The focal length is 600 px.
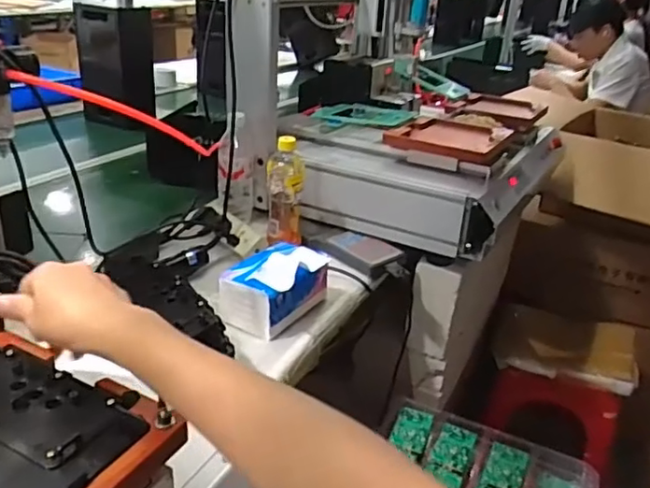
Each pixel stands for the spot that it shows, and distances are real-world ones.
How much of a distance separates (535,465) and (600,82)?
4.916 feet

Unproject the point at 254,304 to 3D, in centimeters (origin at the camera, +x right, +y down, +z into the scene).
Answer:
(-9.9, 8.4, 83.5)

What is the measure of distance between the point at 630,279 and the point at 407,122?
730 mm

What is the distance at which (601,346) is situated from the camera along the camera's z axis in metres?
1.346

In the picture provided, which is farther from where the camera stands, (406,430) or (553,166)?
(553,166)

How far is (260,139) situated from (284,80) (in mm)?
1725

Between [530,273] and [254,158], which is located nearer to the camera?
[254,158]

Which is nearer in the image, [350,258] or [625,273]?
[350,258]

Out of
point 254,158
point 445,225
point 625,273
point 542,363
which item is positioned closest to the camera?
point 445,225

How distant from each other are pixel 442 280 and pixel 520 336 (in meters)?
0.404

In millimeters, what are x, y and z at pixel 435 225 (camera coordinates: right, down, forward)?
(193, -32, 1042)

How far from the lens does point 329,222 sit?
113.7 cm

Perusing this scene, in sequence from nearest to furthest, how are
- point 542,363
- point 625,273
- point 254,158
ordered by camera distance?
1. point 254,158
2. point 542,363
3. point 625,273

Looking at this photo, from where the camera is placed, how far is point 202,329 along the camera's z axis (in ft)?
2.210

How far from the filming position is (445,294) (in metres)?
1.088

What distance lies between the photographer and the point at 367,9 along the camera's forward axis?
3.965ft

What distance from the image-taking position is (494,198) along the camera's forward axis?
1006 mm

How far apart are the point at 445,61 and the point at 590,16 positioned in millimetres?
507

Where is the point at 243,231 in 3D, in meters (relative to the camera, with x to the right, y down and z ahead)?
(-0.145, -0.022, 1.061)

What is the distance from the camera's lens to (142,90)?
1739 mm

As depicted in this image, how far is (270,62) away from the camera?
3.481ft

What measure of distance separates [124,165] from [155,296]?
0.790 m

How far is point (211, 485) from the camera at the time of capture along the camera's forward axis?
1.477 ft
